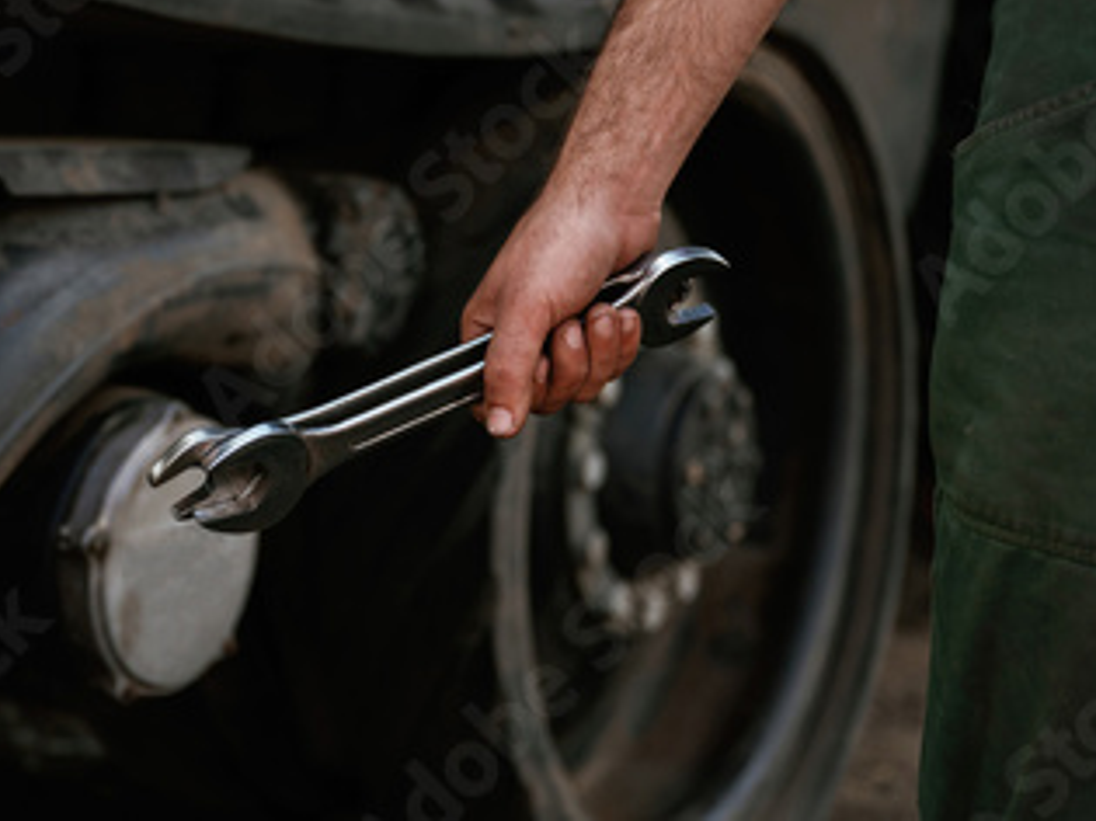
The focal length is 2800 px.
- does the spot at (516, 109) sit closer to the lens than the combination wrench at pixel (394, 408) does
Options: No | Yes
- No
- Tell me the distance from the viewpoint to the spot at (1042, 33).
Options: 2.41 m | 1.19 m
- 1.19 m
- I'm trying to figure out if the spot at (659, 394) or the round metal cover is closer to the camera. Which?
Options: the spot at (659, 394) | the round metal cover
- the round metal cover
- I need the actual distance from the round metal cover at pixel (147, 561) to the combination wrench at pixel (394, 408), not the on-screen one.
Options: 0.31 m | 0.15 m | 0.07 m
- 0.31 m
